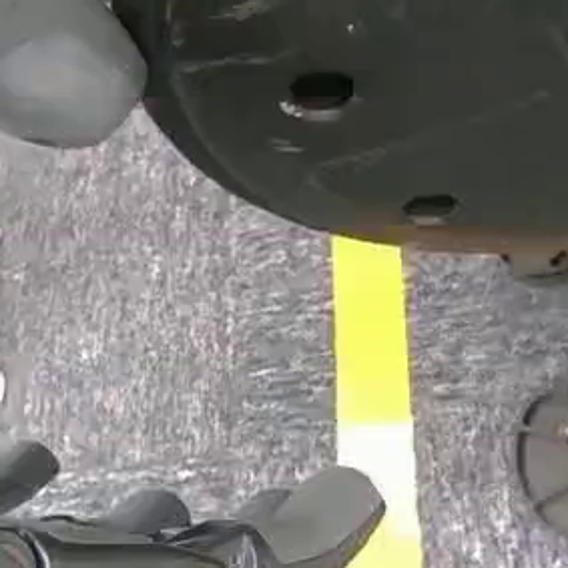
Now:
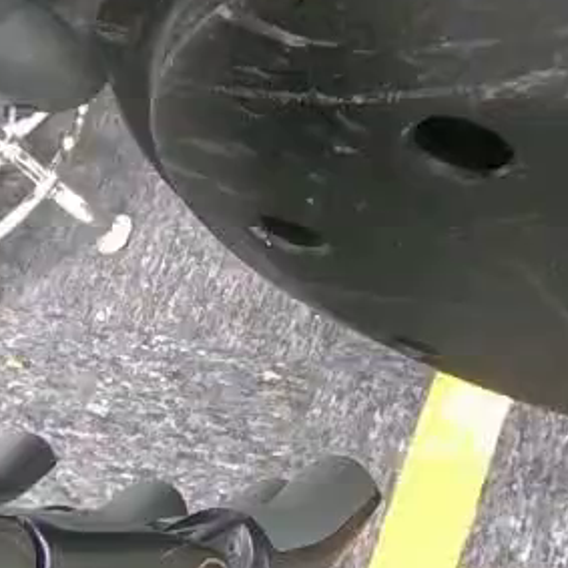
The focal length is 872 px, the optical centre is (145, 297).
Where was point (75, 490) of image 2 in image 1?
out of view
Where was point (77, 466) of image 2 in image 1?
out of view
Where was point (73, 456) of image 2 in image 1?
out of view
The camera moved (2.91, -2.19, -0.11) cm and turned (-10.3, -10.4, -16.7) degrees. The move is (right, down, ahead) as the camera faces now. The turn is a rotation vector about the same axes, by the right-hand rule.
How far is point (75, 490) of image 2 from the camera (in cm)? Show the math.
Same point in image 1: out of view, so can't triangulate
Depth by eye ~ 69.1 cm
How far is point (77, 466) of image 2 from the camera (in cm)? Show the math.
Same point in image 1: out of view, so can't triangulate
Depth by eye ~ 70.0 cm
